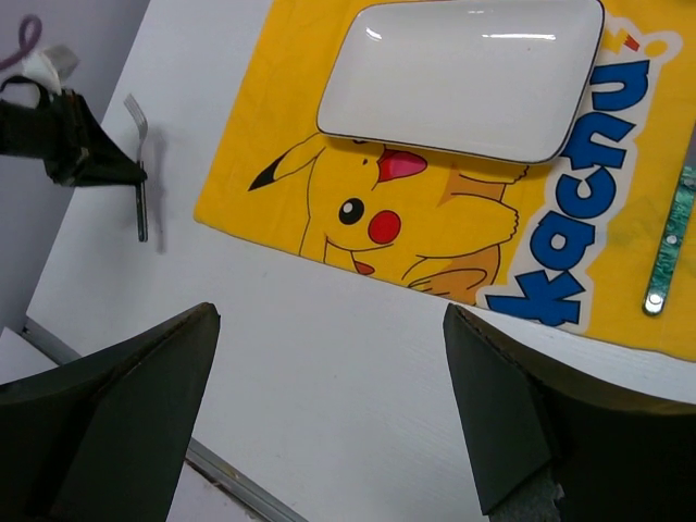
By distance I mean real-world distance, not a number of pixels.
The distance from point (523, 86) to point (160, 448) is 39.3 cm.
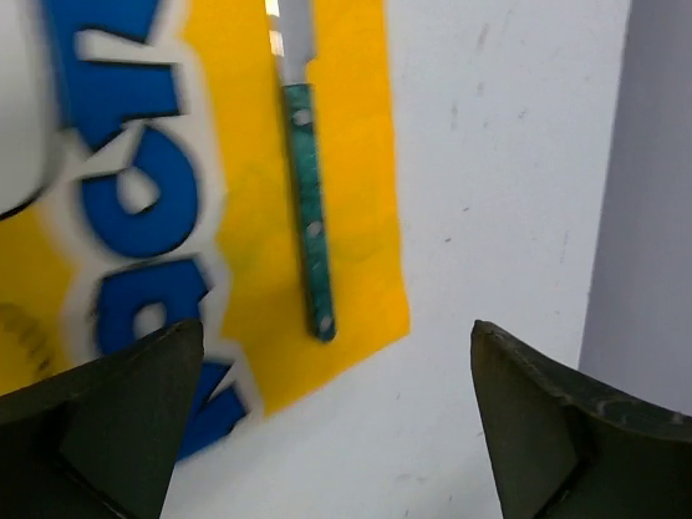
The distance from point (258, 181) to point (59, 60) is 7.4 cm.
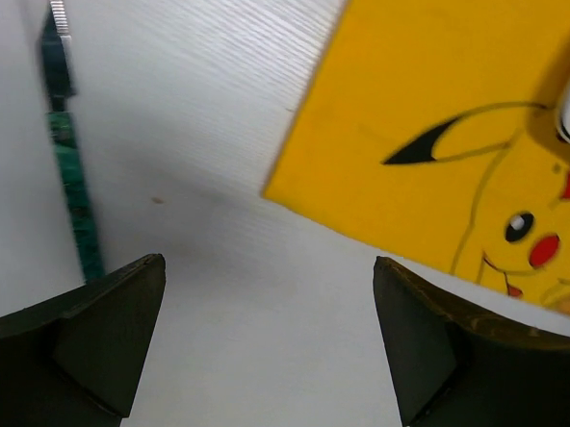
The distance from point (220, 403) to point (110, 179) is 20.6 cm.
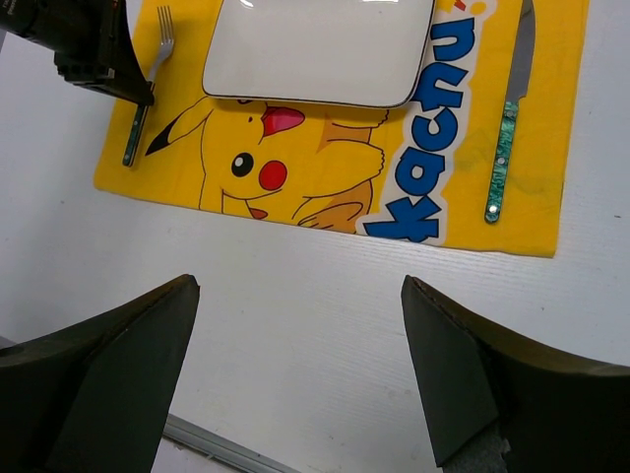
The distance from point (256, 96) to point (525, 63) is 27.0 cm.
